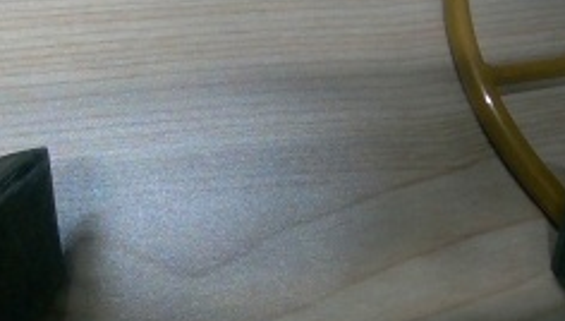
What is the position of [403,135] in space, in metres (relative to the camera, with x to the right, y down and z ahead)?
(0.033, -0.007, 0.143)

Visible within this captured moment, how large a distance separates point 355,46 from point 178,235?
7.4 centimetres

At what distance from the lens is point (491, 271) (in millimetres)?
131

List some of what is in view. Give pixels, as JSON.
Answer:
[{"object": "wire hoop", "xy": [482, 85]}]

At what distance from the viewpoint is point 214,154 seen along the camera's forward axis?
13.6 cm

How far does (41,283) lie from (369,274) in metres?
0.075

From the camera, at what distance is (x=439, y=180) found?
13.9 centimetres

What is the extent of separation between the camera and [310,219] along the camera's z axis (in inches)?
5.19

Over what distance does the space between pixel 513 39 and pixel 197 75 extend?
0.096m

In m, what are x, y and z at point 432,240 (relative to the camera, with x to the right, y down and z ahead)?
(0.037, 0.020, 0.133)

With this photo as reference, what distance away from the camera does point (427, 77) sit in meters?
0.150

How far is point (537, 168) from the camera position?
138 mm

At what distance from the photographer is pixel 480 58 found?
147mm

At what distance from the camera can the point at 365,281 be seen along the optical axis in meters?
0.127

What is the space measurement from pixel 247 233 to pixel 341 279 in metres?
0.025
